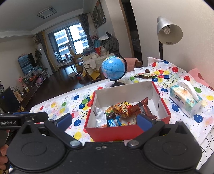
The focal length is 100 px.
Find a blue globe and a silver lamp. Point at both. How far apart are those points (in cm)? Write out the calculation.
Blue globe: pixel (113, 67), depth ≈ 51.4 cm
Silver lamp: pixel (169, 33), depth ≈ 36.1 cm
Gap in the image plane ≈ 32.9 cm
Depth gap = 51.4 - 36.1 = 15.3 cm
Straight-line distance = √(gap in the image plane² + depth gap²) = √(32.9² + 15.3²) = 36.3 cm
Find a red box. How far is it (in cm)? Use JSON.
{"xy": [120, 132], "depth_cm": 30.0}
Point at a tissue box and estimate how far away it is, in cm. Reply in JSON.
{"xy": [185, 99], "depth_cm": 30.9}
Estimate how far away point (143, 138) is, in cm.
6.0
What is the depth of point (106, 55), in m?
2.073
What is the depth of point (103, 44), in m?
2.202
